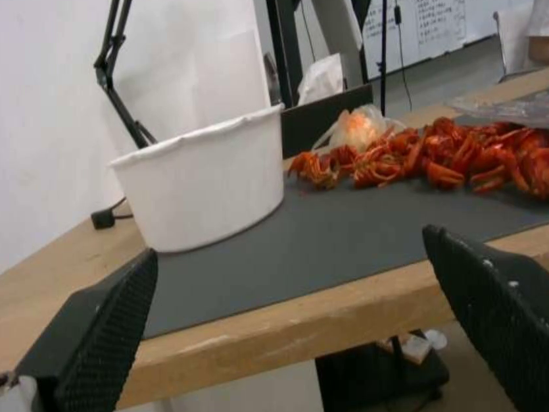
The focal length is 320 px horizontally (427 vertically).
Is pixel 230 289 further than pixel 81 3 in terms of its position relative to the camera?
No

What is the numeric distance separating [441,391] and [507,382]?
4.095ft

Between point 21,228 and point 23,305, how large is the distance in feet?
2.04

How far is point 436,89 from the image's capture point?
2.77 metres

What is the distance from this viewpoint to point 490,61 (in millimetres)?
2735

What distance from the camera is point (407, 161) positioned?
13.99 inches

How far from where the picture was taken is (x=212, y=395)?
0.97 m

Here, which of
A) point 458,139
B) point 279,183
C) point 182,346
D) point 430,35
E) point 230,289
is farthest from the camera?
point 430,35

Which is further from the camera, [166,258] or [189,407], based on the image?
[189,407]

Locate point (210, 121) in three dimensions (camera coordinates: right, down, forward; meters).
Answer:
(-0.157, -0.154, 0.779)

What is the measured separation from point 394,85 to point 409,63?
0.22 metres

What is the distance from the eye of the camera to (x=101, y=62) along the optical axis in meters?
0.69

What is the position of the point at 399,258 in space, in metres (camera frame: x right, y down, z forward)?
(0.089, 0.028, 0.231)

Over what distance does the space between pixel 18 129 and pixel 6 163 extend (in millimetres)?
82

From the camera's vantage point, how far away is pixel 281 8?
2.973ft

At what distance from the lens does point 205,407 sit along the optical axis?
97.6cm

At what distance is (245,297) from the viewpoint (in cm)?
24.2

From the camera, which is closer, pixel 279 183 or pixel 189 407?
pixel 279 183

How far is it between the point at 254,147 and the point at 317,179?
9.8cm

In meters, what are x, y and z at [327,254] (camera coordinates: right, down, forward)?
(0.043, 0.030, 0.265)

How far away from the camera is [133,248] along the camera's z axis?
0.44 m

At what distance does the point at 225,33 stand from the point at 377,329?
2.315ft

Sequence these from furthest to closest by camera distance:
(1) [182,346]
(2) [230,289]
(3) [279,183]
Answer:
(3) [279,183] → (2) [230,289] → (1) [182,346]
